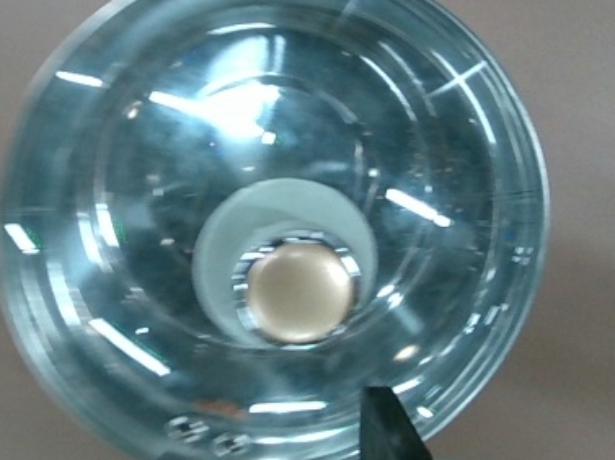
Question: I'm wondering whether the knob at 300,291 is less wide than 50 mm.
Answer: Yep

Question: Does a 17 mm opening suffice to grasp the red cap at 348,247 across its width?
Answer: Red cap not found

